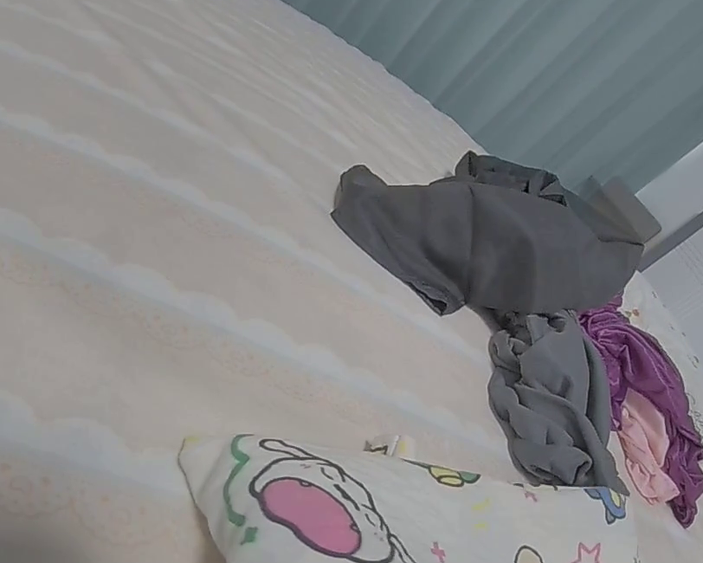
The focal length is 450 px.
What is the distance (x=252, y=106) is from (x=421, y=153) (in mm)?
323

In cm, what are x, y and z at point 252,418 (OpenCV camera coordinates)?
(-3.7, 5.0, 15.9)

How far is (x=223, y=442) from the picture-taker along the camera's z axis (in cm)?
12.7

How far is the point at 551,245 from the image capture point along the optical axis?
0.349 meters

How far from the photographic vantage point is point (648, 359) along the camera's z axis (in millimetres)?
472

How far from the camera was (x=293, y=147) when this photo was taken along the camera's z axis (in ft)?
1.201

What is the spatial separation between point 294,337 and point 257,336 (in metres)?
0.021

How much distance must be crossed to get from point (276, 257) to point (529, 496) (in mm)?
173

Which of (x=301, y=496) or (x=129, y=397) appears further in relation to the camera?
(x=129, y=397)

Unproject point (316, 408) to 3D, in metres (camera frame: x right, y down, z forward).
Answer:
(-0.015, 0.053, 0.185)

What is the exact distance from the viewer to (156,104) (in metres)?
0.285

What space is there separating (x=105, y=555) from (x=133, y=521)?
0.014 meters

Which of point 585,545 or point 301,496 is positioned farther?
point 585,545

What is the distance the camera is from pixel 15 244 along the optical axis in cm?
14.6

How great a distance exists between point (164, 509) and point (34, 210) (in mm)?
133

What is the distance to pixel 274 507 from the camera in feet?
0.327

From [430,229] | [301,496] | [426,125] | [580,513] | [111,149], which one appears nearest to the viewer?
[301,496]

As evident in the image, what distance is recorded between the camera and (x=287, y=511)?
99mm

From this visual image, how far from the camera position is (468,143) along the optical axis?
3.630ft

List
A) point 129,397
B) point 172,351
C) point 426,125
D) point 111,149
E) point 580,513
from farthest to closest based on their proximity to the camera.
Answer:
point 426,125 > point 111,149 > point 580,513 > point 172,351 > point 129,397

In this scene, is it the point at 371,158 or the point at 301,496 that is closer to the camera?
the point at 301,496

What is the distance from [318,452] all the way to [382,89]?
0.813 metres

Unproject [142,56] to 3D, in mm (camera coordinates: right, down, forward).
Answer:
(-154, -184, 328)
